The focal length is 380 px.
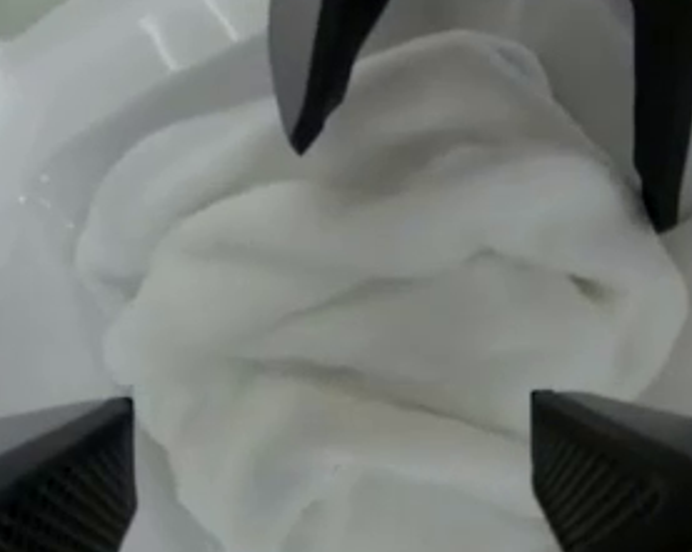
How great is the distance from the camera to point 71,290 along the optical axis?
0.556 ft

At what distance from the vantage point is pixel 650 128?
0.095 metres

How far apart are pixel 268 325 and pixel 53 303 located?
12.8 cm

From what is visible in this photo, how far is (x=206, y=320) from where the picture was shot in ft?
0.387

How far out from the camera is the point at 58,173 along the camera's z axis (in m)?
0.174

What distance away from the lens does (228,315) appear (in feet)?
0.385

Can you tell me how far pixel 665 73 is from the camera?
8.0 centimetres

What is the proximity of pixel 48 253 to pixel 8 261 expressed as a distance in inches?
0.84

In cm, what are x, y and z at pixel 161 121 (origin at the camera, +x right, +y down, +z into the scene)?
(-10.2, -8.3, 18.0)

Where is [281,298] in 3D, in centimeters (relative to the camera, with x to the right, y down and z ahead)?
(-2.0, 0.7, 11.6)

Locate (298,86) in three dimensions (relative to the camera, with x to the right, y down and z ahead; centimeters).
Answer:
(-1.5, -5.9, 10.8)

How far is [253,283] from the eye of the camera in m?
0.116

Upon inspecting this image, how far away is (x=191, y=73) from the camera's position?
170mm

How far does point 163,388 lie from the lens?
4.86 inches

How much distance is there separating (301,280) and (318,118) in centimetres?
5.3
